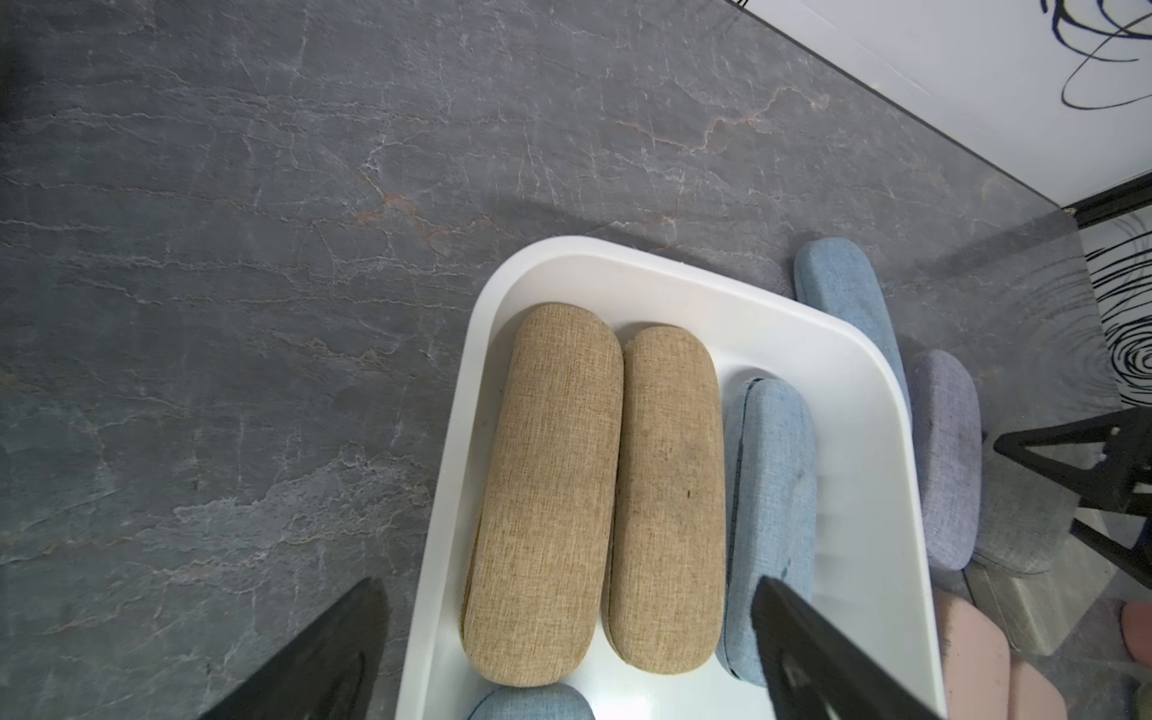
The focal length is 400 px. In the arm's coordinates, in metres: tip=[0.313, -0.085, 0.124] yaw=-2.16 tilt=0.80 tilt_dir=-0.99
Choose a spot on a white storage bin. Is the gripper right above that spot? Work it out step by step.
White storage bin: at (758, 331)
Going straight down, the gripper lands at: (499, 539)
Offset right in the picture ≈ 0.136 m
Offset up in the picture ≈ 0.096 m
Picture right, in the arm's axes = (cos(yaw), sin(yaw)) = (cos(-2.16), sin(-2.16)) = (-0.556, -0.831)
Picture up, in the arm's axes = (-sin(yaw), cos(yaw)) = (0.831, -0.556)
Move = offset right × picture right + offset up × picture up = 0.136 × (-0.556, -0.831) + 0.096 × (0.831, -0.556) = (0.004, -0.166) m
Goal = tip + move = (0.313, -0.085) + (0.004, -0.166) = (0.317, -0.251) m
Distance to move = √(0.004² + (-0.166)²) = 0.166 m
Lined up (within 0.02 m)? 0.166 ≥ 0.02, so no
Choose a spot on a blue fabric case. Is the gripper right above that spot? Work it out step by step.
Blue fabric case: at (770, 436)
Going straight down, the gripper lands at: (499, 539)
Offset right in the picture ≈ 0.155 m
Offset up in the picture ≈ 0.043 m
Picture right, in the arm's axes = (cos(yaw), sin(yaw)) = (cos(-2.16), sin(-2.16)) = (-0.556, -0.831)
Picture up, in the arm's axes = (-sin(yaw), cos(yaw)) = (0.831, -0.556)
Move = offset right × picture right + offset up × picture up = 0.155 × (-0.556, -0.831) + 0.043 × (0.831, -0.556) = (-0.050, -0.153) m
Goal = tip + move = (0.313, -0.085) + (-0.050, -0.153) = (0.263, -0.238) m
Distance to move = √((-0.050)² + (-0.153)²) = 0.161 m
Lined up (within 0.02 m)? 0.161 ≥ 0.02, so no
